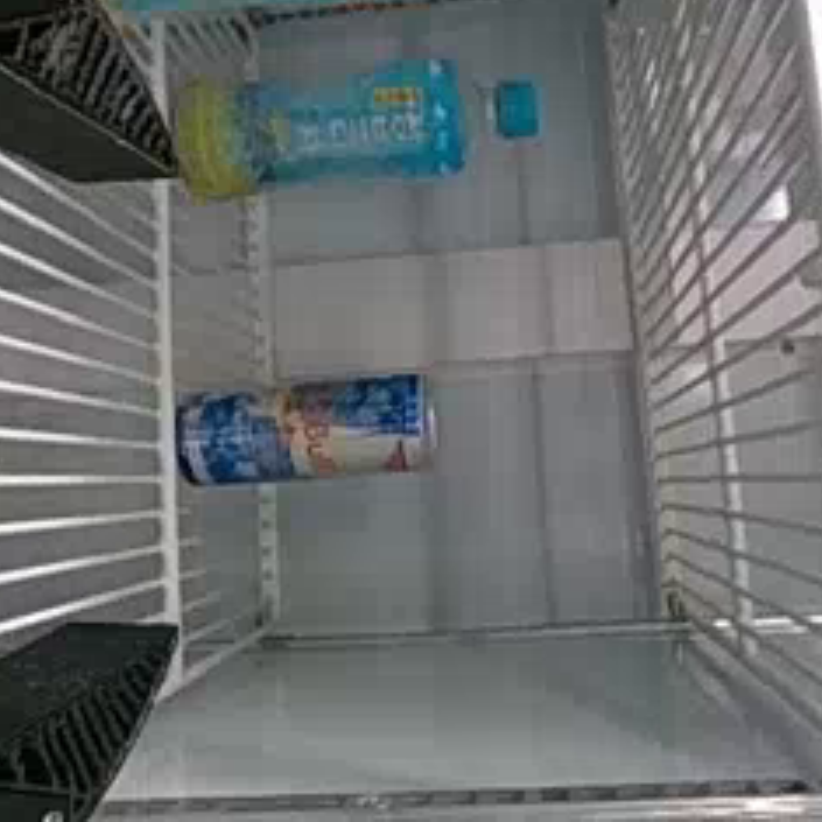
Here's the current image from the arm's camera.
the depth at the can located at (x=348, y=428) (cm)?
38.8 centimeters
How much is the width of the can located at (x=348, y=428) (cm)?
4.7 centimeters
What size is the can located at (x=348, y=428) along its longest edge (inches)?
5.2 inches
